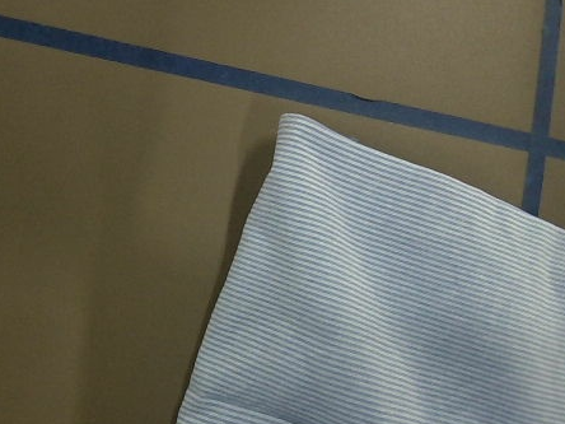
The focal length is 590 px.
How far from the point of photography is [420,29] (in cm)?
30.6

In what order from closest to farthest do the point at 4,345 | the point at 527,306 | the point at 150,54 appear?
1. the point at 4,345
2. the point at 150,54
3. the point at 527,306

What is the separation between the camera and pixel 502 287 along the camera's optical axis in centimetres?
29.7

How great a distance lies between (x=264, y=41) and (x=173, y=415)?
18.2cm

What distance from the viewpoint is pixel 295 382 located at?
10.61 inches

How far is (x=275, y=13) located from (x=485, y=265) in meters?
0.160

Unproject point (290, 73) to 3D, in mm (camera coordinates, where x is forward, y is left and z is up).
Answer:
(291, -4, 68)

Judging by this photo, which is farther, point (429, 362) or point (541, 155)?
point (541, 155)

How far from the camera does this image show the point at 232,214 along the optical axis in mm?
279

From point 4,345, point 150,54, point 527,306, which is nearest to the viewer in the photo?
point 4,345

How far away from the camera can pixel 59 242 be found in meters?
0.262

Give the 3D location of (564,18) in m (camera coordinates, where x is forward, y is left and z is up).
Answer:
(0.323, -0.147, 0.102)

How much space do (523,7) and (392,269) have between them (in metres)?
0.157

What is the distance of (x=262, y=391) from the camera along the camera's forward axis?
0.875 ft

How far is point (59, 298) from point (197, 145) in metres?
0.095

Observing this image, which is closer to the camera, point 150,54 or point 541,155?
point 150,54

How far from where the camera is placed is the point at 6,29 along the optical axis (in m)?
0.266

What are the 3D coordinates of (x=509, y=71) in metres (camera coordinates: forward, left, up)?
(0.313, -0.116, 0.072)

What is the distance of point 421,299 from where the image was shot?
0.941 ft

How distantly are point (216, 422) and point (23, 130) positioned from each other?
0.159 m

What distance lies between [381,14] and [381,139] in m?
0.064

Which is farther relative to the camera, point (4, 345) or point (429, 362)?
point (429, 362)

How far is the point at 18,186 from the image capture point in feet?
0.856
